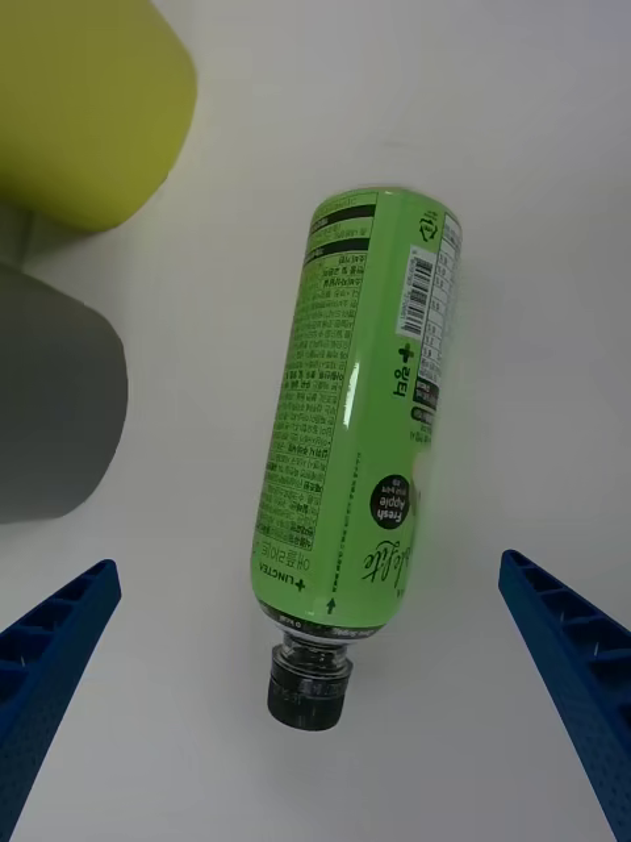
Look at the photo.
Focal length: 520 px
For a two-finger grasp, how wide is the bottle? 0.059 m
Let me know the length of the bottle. 0.204 m
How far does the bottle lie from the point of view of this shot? 0.181 m
